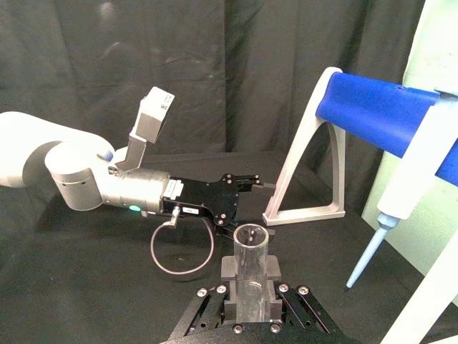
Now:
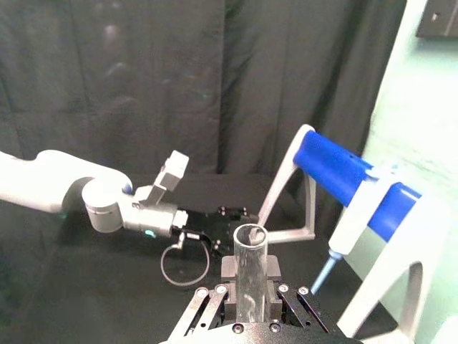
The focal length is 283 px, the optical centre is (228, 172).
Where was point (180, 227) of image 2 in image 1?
[173, 199]
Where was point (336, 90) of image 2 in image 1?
[360, 45]
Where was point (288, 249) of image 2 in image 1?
[312, 229]
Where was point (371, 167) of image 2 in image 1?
[435, 94]
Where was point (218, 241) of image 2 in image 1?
[223, 216]
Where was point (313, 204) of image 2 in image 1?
[341, 172]
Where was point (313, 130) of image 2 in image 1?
[339, 72]
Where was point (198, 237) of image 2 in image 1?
[197, 212]
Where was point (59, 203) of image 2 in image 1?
[18, 176]
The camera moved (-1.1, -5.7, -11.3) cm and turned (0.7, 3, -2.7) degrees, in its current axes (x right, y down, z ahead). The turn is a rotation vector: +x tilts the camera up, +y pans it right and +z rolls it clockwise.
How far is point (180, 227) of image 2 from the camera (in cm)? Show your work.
Same point in image 1: (173, 199)
Lens distortion: small
Corrected for the turn = (173, 199) rotated by (-0.7, -3, 2.7) degrees = (156, 200)
Parallax in y = 200 - 227 = -27 px
Pixels from centre = 200 - 172 = 28 px
Depth = (focal length × move down - pixels from centre × move ahead) / parallax = (283 × (-5.7) - 28 × (-11.3)) / (-27) = (-1613.1 - (-316.4)) / (-27) = -1296.7 / (-27) = 48.0 cm
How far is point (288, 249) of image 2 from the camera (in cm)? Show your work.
Same point in image 1: (312, 229)
Lens distortion: small
Corrected for the turn = (312, 229) rotated by (-0.7, -3, 2.7) degrees = (293, 235)
Parallax in y = 235 - 249 = -14 px
Pixels from centre = 235 - 172 = 63 px
Depth = (focal length × move down - pixels from centre × move ahead) / parallax = (283 × (-5.7) - 63 × (-11.3)) / (-14) = (-1613.1 - (-711.9)) / (-14) = -901.2 / (-14) = 64.4 cm
